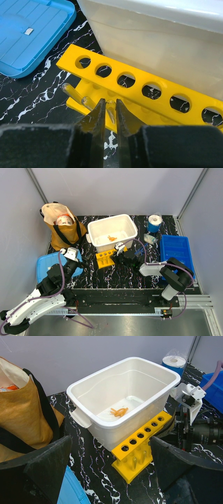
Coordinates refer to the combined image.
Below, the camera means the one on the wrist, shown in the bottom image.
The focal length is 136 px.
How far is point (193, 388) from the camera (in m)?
0.267
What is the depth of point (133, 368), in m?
0.560
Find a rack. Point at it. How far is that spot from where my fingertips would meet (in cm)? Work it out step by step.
Where the fingertips would meet: at (110, 439), depth ≈ 14.9 cm
Rack: at (142, 441), depth ≈ 38.8 cm
Ahead = object depth - fingertip depth = 38.8 - 14.9 = 23.9 cm
Right of the fingertips ≈ 9.1 cm
Down from the fingertips ≈ 3.7 cm
Distance = √(ahead² + right² + down²) = √(23.9² + 9.1² + 3.7²) = 25.8 cm
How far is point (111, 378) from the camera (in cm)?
52.8
